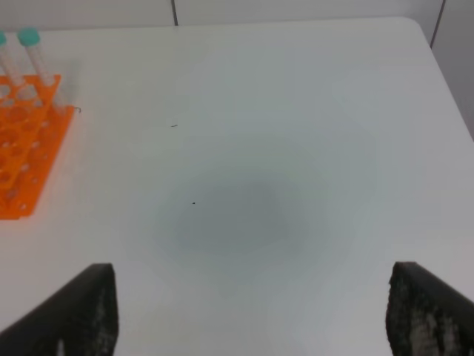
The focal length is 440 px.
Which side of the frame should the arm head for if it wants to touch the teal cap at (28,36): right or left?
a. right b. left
b.
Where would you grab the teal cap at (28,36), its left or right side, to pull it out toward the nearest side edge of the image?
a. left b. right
a.
